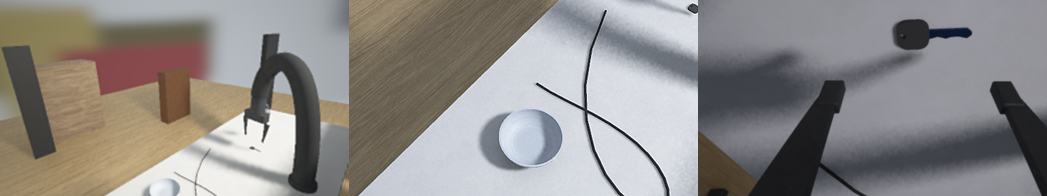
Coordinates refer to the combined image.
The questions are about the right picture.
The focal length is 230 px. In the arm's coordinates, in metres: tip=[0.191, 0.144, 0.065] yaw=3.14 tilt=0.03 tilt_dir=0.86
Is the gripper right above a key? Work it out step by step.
Key: pixel (922, 33)
Where the gripper would land: (915, 37)
Error right in the picture ≈ 0.005 m
Error up in the picture ≈ 0.003 m
Picture right, in the arm's axes = (cos(yaw), sin(yaw)) = (cos(3.14), sin(3.14)) = (-1.000, 0.002)
Picture up, in the arm's axes = (-sin(yaw), cos(yaw)) = (-0.002, -1.000)
Move = error right × picture right + error up × picture up = 0.005 × (-1.000, 0.002) + 0.003 × (-0.002, -1.000) = (-0.005, -0.003) m
Goal = tip + move = (0.191, 0.144) + (-0.005, -0.003) = (0.186, 0.141) m
Length of the move = √((-0.005)² + (-0.003)²) = 0.006 m
Lined up (within 0.02 m)? 0.006 < 0.02, so yes
